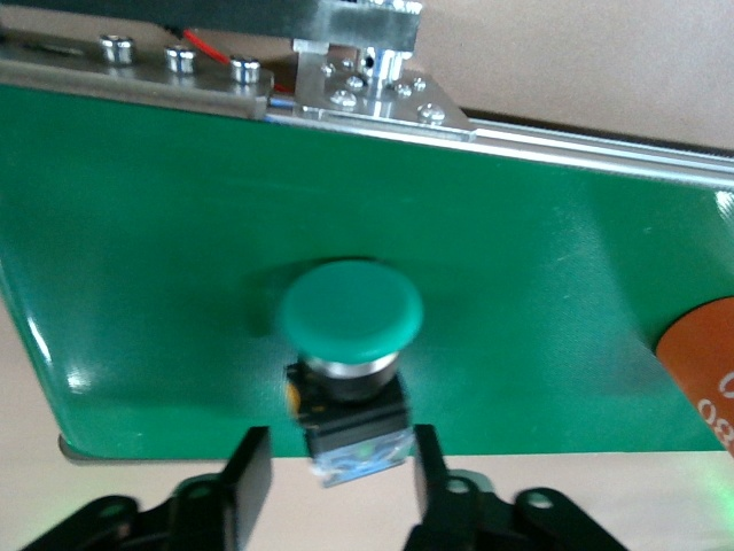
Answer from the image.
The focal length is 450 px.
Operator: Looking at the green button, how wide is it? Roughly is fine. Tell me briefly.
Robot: Something like 0.04 meters.
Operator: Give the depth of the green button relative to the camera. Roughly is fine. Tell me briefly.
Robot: The depth is 0.13 meters.
